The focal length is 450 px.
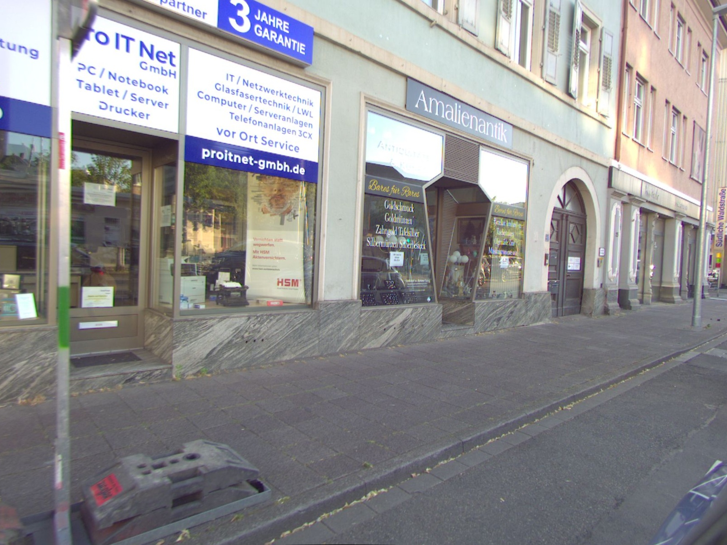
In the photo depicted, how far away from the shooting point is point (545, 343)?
7.35 metres

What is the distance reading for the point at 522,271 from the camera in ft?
30.8

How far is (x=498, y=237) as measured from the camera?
32.2 feet

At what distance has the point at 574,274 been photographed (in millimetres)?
11684

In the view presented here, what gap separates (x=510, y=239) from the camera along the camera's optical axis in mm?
8905

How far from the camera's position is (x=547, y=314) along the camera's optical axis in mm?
9965

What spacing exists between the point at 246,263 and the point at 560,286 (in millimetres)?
8017

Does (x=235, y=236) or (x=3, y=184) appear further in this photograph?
(x=3, y=184)

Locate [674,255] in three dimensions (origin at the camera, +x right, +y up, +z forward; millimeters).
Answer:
(11302, 600, 17045)

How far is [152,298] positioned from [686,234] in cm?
1886

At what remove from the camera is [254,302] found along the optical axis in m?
5.64

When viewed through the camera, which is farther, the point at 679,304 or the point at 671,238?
the point at 671,238

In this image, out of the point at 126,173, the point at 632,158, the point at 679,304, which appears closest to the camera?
the point at 126,173

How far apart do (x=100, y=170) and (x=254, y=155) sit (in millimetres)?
3106

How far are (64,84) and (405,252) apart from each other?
6.36m

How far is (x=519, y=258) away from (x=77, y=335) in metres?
7.96

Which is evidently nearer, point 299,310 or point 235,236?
point 299,310

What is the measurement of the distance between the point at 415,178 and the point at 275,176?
2.73m

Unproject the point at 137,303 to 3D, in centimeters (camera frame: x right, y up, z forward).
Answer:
(-251, -33, 489)

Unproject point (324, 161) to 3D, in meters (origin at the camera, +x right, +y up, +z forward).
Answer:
(-0.50, 1.36, 5.68)

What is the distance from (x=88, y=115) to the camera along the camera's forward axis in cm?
193

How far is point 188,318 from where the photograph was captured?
14.7ft

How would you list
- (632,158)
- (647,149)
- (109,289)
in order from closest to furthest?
1. (109,289)
2. (632,158)
3. (647,149)
